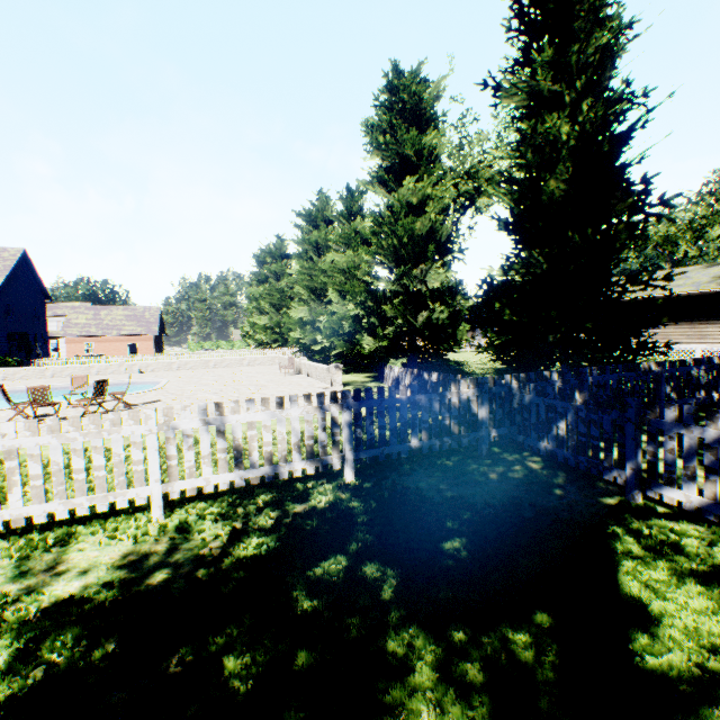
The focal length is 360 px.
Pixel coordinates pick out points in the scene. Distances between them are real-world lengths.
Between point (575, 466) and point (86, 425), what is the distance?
11.7 m

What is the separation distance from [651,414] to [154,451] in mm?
6306

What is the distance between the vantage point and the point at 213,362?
27703 millimetres

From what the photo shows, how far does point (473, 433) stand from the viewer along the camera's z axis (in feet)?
21.5

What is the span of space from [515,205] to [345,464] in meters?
8.86

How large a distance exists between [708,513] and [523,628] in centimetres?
292

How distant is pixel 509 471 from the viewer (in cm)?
587

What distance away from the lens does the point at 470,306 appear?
11367 mm

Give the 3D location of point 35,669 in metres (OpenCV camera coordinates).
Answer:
(-2.32, 2.22, 2.57)

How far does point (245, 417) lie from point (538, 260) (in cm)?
827

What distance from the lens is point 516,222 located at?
32.0 feet

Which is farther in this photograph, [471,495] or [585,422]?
[585,422]

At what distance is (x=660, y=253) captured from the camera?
51.6m

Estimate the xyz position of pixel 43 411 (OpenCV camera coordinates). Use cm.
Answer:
(-1082, 175, 1230)

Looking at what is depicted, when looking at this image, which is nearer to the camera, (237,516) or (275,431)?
(237,516)

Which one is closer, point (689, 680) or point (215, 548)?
point (689, 680)

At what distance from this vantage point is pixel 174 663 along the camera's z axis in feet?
8.50

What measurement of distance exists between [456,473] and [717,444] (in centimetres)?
318

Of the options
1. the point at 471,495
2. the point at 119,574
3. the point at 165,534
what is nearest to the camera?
the point at 119,574

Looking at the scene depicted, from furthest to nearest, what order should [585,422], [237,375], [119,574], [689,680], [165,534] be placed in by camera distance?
[237,375], [585,422], [165,534], [119,574], [689,680]

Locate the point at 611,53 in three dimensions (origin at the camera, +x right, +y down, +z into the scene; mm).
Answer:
(5980, -7292, 8562)

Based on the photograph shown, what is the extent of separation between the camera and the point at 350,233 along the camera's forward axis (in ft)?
65.5

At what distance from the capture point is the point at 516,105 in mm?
10078
